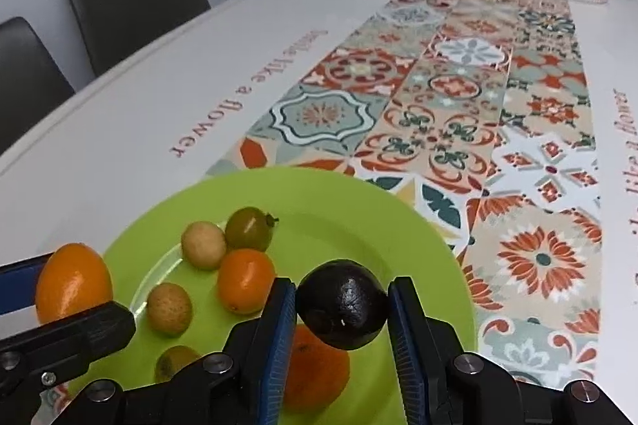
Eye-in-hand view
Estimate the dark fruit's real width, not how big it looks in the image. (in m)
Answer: Maybe 0.025 m.
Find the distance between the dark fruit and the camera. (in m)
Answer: Somewhere near 0.111 m.
